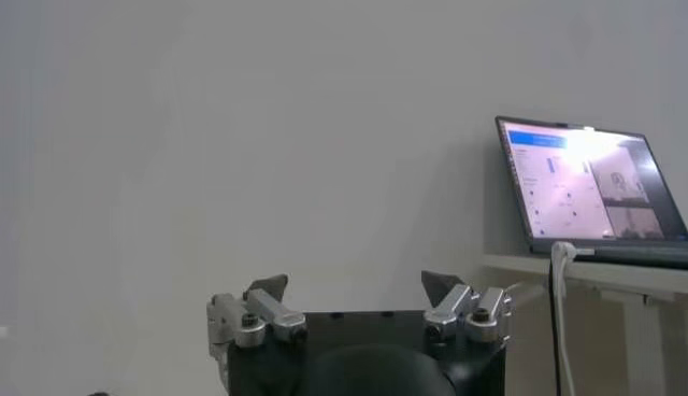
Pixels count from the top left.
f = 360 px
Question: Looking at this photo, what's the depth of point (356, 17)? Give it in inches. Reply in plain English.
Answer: The z-distance from the camera to point (356, 17) is 26.4 in.

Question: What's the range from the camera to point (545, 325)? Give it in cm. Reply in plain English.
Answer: Measured from the camera, point (545, 325) is 66.3 cm away.

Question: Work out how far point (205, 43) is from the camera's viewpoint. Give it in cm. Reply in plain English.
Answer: The distance between the lens and point (205, 43) is 57.1 cm.

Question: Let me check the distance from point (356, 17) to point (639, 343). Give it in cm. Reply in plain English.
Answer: The straight-line distance between point (356, 17) and point (639, 343) is 69.6 cm.

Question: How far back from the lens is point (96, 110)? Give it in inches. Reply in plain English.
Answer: The range from the camera to point (96, 110) is 20.2 in.

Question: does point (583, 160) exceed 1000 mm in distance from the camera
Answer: no

